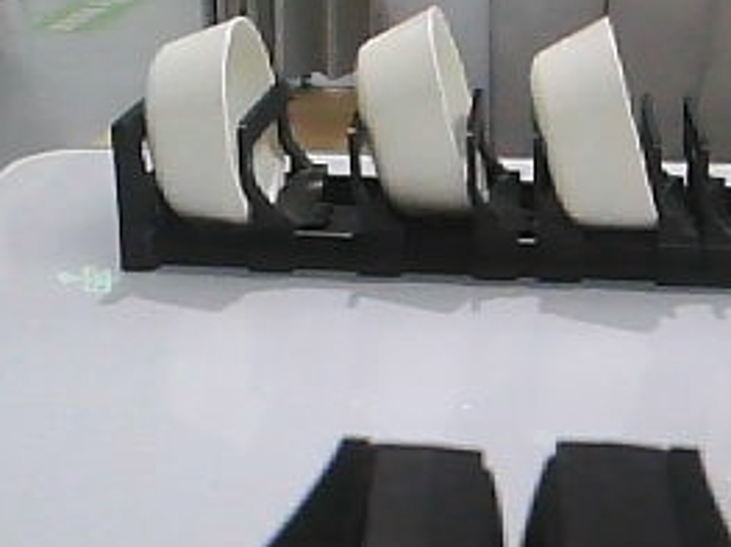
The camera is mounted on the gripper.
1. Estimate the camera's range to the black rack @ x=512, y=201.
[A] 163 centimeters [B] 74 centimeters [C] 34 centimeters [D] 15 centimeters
[B] 74 centimeters
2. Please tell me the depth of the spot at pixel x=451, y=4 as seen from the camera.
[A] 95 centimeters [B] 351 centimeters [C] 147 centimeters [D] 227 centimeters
[C] 147 centimeters
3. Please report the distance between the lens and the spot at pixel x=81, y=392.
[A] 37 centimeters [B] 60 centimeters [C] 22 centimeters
[B] 60 centimeters
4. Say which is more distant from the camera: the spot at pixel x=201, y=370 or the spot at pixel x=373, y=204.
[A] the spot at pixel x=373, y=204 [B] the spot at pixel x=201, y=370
[A] the spot at pixel x=373, y=204
